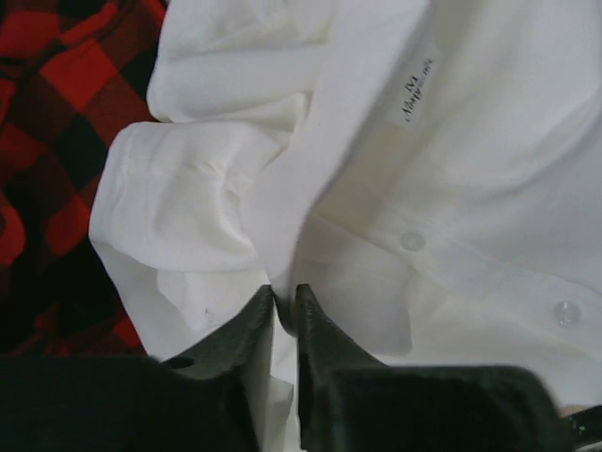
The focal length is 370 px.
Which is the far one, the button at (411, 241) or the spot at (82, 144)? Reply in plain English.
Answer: Of the button at (411, 241) and the spot at (82, 144), the camera is farther from the spot at (82, 144).
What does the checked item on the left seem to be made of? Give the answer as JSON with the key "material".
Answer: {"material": "fabric"}
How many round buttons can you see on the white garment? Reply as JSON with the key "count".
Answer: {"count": 2}
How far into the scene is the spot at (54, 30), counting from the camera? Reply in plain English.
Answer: The spot at (54, 30) has a depth from the camera of 233 millimeters.
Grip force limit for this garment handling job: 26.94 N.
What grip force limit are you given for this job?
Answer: 26.94 N
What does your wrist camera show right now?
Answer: A dark gripper is holding a fold of a white buttoned garment, with a red and black checked cloth at the left.
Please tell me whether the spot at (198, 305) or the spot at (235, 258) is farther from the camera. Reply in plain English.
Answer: Ranking the spot at (198, 305) and the spot at (235, 258) by depth, the farther comes out as the spot at (198, 305).
